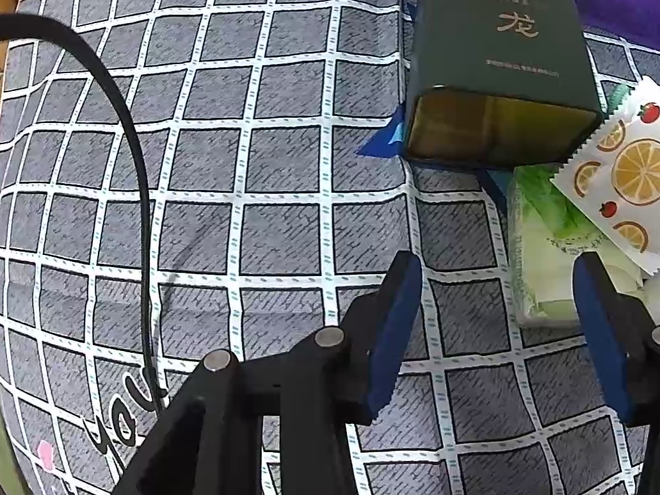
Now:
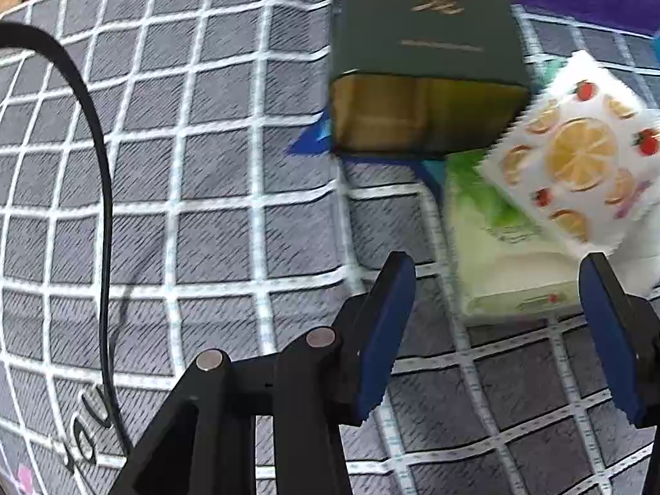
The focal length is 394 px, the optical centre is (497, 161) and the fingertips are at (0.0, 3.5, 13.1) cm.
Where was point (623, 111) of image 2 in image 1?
out of view
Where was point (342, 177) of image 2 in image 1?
[412, 182]
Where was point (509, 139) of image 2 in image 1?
[581, 155]
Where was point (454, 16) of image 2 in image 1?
[531, 39]
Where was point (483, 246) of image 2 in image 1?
[546, 254]
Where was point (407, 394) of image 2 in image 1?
[466, 387]
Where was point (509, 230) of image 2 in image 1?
[571, 242]
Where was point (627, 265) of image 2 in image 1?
out of view
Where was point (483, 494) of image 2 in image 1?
[524, 484]
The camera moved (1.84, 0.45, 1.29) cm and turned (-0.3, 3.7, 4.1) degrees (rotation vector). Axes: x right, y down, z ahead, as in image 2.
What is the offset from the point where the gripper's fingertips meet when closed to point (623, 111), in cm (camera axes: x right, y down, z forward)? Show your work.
Match in image 1: out of view, so can't triangulate
Estimated depth ≈ 14.8 cm
Right of the camera ≈ 4.9 cm
Down from the camera ≈ -2.0 cm
Offset = (right, down, depth) − fingertips = (4.9, -2.0, 14.8) − (0.0, 3.5, 13.1) = (4.9, -5.5, 1.7) cm
Would closing now pinch that exact spot? no
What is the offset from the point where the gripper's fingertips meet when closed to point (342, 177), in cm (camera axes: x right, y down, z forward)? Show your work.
Match in image 1: (412, 182)
Lens distortion: too large to triangulate
Estimated depth ≈ 16.5 cm
Right of the camera ≈ -6.8 cm
Down from the camera ≈ 0.7 cm
Offset = (right, down, depth) − fingertips = (-6.8, 0.7, 16.5) − (0.0, 3.5, 13.1) = (-6.8, -2.8, 3.4) cm
Would closing now pinch that exact spot? no
